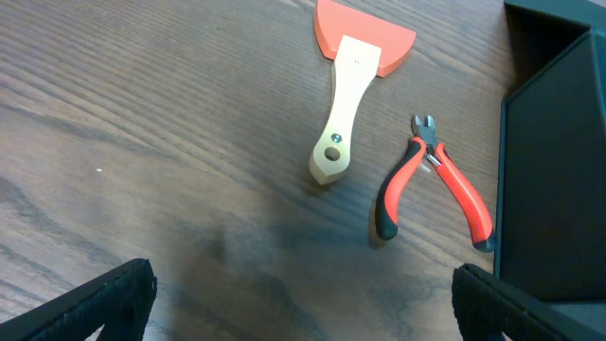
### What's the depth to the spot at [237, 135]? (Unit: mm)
210 millimeters

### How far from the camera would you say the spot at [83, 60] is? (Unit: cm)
21.3 centimeters

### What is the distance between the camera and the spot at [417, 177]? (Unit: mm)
222 millimeters

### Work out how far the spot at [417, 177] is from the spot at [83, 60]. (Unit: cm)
25.0 centimeters

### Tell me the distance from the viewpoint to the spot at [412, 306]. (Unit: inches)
7.2 inches

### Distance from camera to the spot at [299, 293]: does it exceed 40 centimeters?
no

